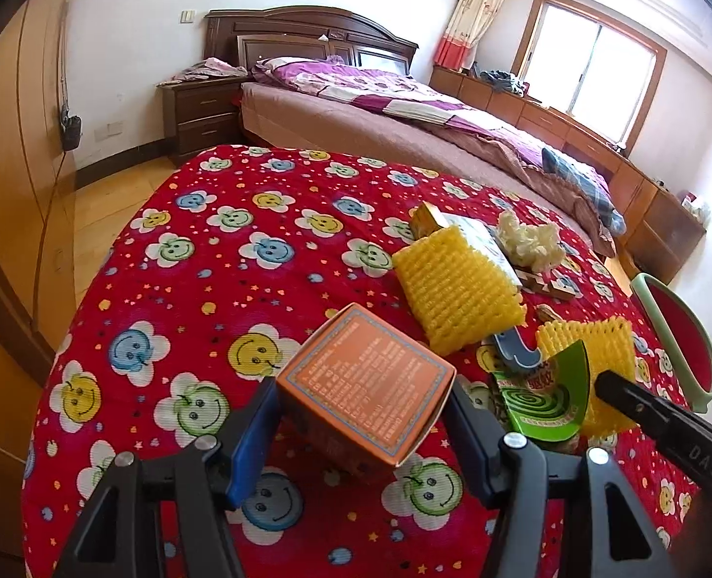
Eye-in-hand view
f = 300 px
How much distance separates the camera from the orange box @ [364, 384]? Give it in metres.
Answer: The orange box @ [364, 384] sits about 0.093 meters away.
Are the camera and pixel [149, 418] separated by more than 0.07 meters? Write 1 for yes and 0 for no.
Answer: 1
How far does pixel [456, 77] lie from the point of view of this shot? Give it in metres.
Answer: Its depth is about 2.667 meters.
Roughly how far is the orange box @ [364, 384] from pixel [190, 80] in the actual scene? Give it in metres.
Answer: roughly 1.858 meters
